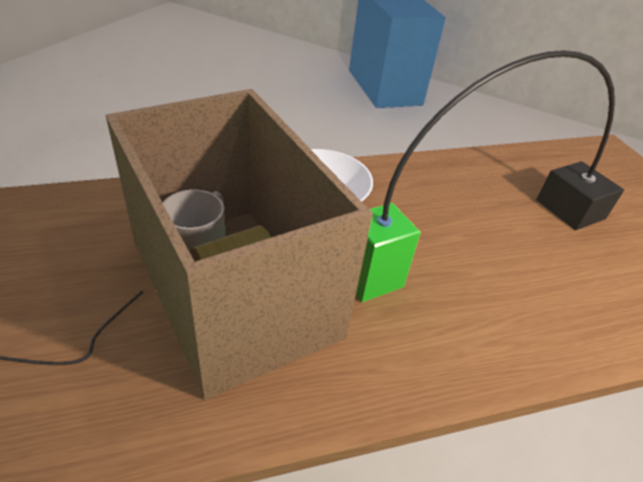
Under 130 cm from the camera, the point at (168, 315)?
=> Yes.
Which is further off, the point at (189, 226) or the point at (336, 459)?
=> The point at (189, 226).
Depth to the point at (457, 443), please. Report lengths in cm.
=> Approximately 139.7 cm.
distance camera the point at (247, 171)
Report lengths in cm.
=> Approximately 77.7 cm.
Does the gap between the lens and the point at (361, 148) exceed 550 cm?
=> No.
The point at (247, 171) to the point at (361, 148), how far (cm)?
=> Approximately 177.3 cm.
Now find how far the point at (189, 226) is from the point at (336, 459). Report lengths in cm.
=> Approximately 39.2 cm.
The point at (208, 438) is less than 100 cm from camera, true?
=> Yes.
